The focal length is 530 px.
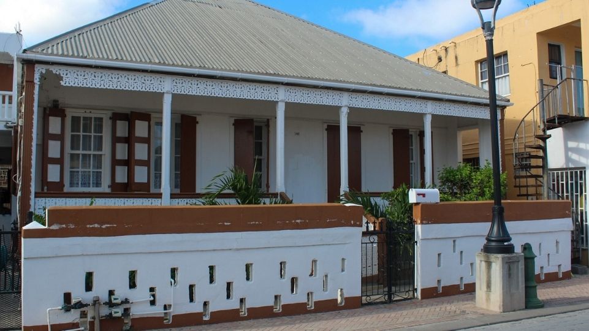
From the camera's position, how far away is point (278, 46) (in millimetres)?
15188

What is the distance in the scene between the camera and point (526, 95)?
57.3 feet

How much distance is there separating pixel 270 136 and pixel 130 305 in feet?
27.6

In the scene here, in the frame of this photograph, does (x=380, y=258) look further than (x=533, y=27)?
No

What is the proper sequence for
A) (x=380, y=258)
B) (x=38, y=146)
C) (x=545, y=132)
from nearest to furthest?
1. (x=380, y=258)
2. (x=38, y=146)
3. (x=545, y=132)

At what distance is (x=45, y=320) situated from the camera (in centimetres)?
649

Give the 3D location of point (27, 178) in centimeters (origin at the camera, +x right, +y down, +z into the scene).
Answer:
(-517, 24, 1016)

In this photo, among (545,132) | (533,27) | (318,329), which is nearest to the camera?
(318,329)

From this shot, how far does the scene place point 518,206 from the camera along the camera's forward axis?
10.6m

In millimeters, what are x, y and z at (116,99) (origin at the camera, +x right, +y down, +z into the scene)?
(-4418, -1632, 13008)

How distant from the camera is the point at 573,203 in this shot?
1411cm

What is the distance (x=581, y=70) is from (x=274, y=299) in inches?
603

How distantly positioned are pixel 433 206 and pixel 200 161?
6843mm

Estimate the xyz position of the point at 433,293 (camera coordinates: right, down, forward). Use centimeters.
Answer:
(248, 229, 937)

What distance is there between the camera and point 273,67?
12867mm

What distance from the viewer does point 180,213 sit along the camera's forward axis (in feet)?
23.8

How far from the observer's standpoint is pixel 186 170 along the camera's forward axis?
1359cm

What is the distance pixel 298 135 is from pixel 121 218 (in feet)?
28.7

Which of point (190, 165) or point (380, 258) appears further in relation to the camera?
point (190, 165)

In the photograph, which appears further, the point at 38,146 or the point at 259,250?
the point at 38,146

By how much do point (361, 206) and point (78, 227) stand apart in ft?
14.4

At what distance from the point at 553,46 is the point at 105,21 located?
555 inches

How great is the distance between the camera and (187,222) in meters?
7.30
